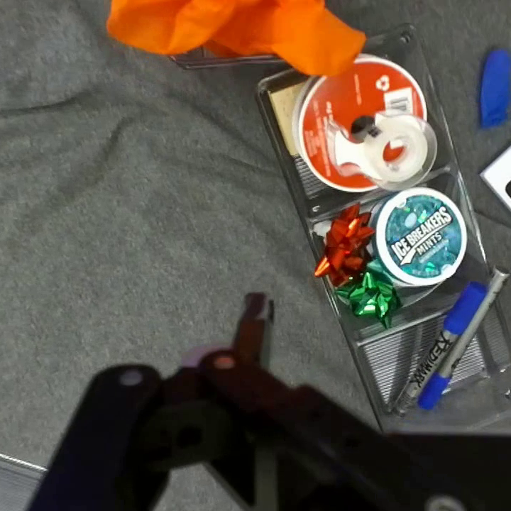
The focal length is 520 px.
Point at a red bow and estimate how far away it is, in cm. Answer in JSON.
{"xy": [343, 263], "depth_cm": 40.0}
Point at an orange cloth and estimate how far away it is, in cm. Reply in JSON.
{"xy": [292, 29], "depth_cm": 31.5}
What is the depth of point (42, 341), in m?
0.46
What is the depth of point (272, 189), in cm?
44.4
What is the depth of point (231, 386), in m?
0.11
